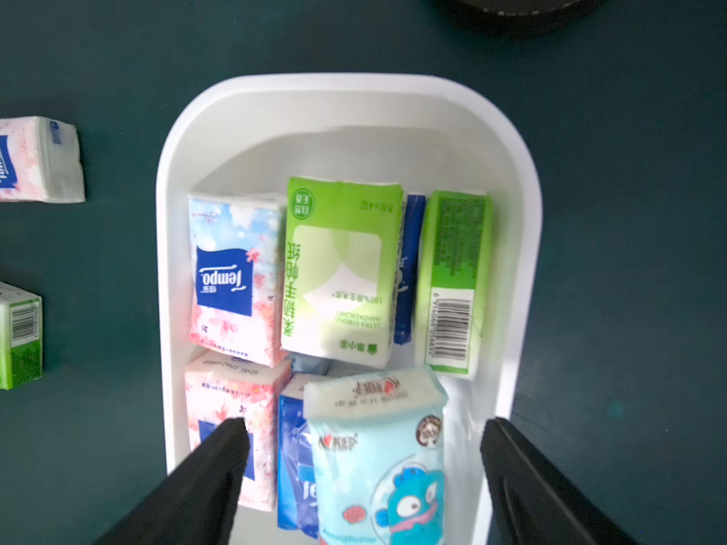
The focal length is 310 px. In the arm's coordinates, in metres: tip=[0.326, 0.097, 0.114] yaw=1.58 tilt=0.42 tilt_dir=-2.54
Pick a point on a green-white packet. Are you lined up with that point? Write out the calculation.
Green-white packet: pixel (342, 269)
Where the gripper would land: (384, 390)
Error right in the picture ≈ -0.021 m
Error up in the picture ≈ 0.045 m
Picture right, in the arm's axes = (cos(yaw), sin(yaw)) = (cos(1.58), sin(1.58)) = (-0.009, 1.000)
Picture up, in the arm's axes = (-sin(yaw), cos(yaw)) = (-1.000, -0.009)
Move = error right * picture right + error up * picture up = -0.021 * (-0.009, 1.000) + 0.045 * (-1.000, -0.009) = (-0.045, -0.021) m
Target = tip + move = (0.326, 0.097) + (-0.045, -0.021) = (0.281, 0.076) m
Length of the move = sqrt((-0.045)^2 + (-0.021)^2) = 0.050 m
Lined up (within 0.02 m)? 0.050 >= 0.02, so no
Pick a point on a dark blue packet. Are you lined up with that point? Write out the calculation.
Dark blue packet: pixel (410, 264)
Where the gripper would land: (384, 390)
Error right in the picture ≈ 0.008 m
Error up in the picture ≈ 0.047 m
Picture right, in the arm's axes = (cos(yaw), sin(yaw)) = (cos(1.58), sin(1.58)) = (-0.009, 1.000)
Picture up, in the arm's axes = (-sin(yaw), cos(yaw)) = (-1.000, -0.009)
Move = error right * picture right + error up * picture up = 0.008 * (-0.009, 1.000) + 0.047 * (-1.000, -0.009) = (-0.047, 0.008) m
Target = tip + move = (0.326, 0.097) + (-0.047, 0.008) = (0.279, 0.105) m
Length of the move = sqrt((-0.047)^2 + 0.008^2) = 0.048 m
Lined up (within 0.02 m)? 0.048 >= 0.02, so no
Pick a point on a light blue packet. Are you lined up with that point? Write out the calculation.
Light blue packet: pixel (379, 462)
Where the gripper would land: (384, 390)
Error right in the picture ≈ 0.000 m
Error up in the picture ≈ -0.022 m
Picture right, in the arm's axes = (cos(yaw), sin(yaw)) = (cos(1.58), sin(1.58)) = (-0.009, 1.000)
Picture up, in the arm's axes = (-sin(yaw), cos(yaw)) = (-1.000, -0.009)
Move = error right * picture right + error up * picture up = 0.000 * (-0.009, 1.000) + (-0.022) * (-1.000, -0.009) = (0.022, 0.000) m
Target = tip + move = (0.326, 0.097) + (0.022, 0.000) = (0.348, 0.097) m
Length of the move = sqrt(0.022^2 + 0.000^2) = 0.022 m
Lined up (within 0.02 m)? 0.022 >= 0.02, so no
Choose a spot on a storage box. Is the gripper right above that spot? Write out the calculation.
Storage box: pixel (338, 89)
Where the gripper would land: (384, 390)
Error right in the picture ≈ -0.022 m
Error up in the picture ≈ 0.115 m
Picture right, in the arm's axes = (cos(yaw), sin(yaw)) = (cos(1.58), sin(1.58)) = (-0.009, 1.000)
Picture up, in the arm's axes = (-sin(yaw), cos(yaw)) = (-1.000, -0.009)
Move = error right * picture right + error up * picture up = -0.022 * (-0.009, 1.000) + 0.115 * (-1.000, -0.009) = (-0.115, -0.023) m
Target = tip + move = (0.326, 0.097) + (-0.115, -0.023) = (0.211, 0.074) m
Length of the move = sqrt((-0.115)^2 + (-0.023)^2) = 0.117 m
Lined up (within 0.02 m)? 0.117 >= 0.02, so no
